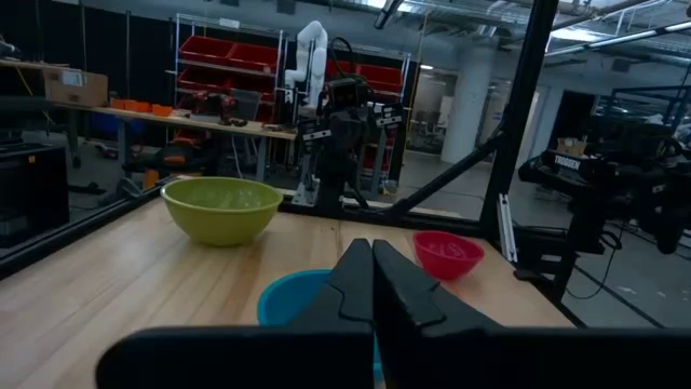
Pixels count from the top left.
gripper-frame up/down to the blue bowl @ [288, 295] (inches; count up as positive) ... -6.4
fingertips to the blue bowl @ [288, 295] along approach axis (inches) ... 8.2
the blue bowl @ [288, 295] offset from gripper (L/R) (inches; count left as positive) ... 2.8
